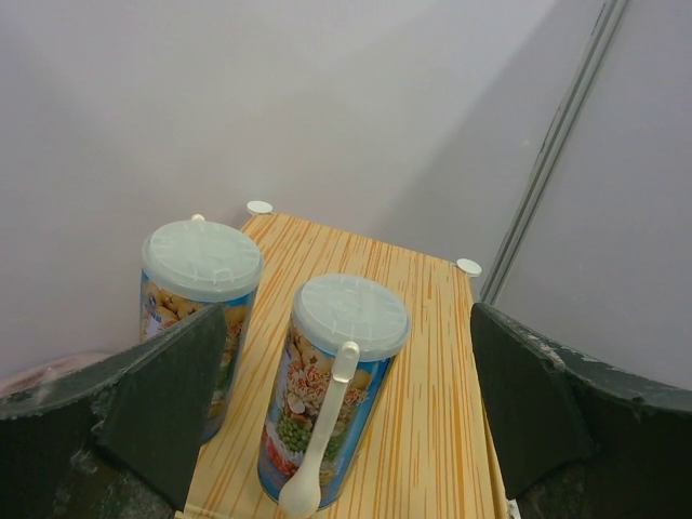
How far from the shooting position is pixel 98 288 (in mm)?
599

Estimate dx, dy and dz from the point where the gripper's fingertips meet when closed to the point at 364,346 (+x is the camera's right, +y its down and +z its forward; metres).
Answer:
(0.008, 0.024, 0.058)

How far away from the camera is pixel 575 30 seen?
2.429 ft

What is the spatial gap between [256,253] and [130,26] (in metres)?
0.381

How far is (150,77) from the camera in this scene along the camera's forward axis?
1.620 feet

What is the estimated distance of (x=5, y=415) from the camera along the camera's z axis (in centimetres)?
6.3

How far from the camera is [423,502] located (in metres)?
0.295

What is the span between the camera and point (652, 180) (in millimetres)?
725

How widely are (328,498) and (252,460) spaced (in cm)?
6.0

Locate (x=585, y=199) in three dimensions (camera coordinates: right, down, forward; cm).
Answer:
(46.0, -11.7, 82.9)

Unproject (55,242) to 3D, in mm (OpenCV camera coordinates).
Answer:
(-387, -21, 543)

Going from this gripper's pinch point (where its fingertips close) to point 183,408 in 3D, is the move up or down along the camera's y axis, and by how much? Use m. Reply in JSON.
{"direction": "down", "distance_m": 0.021}

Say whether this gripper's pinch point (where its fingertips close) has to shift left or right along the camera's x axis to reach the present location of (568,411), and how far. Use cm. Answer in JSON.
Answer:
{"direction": "right", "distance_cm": 4.2}

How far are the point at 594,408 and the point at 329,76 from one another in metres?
0.592

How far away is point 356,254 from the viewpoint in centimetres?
54.7

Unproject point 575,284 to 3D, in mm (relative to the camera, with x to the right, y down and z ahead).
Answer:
(455, 54, 856)

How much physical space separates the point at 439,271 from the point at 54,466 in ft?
1.689

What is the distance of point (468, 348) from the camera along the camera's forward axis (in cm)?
44.6

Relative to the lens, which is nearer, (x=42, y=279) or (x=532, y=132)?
(x=42, y=279)

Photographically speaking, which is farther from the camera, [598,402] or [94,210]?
[94,210]

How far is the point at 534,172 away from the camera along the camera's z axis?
894 mm

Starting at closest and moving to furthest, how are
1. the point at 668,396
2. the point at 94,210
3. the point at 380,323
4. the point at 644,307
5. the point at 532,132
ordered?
the point at 668,396 → the point at 380,323 → the point at 94,210 → the point at 644,307 → the point at 532,132

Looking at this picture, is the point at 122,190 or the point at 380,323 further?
the point at 122,190

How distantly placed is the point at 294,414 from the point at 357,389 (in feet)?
0.138

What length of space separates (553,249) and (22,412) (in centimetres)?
96.3

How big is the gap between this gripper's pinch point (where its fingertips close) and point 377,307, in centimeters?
8.8

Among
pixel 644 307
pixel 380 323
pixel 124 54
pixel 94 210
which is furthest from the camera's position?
pixel 644 307
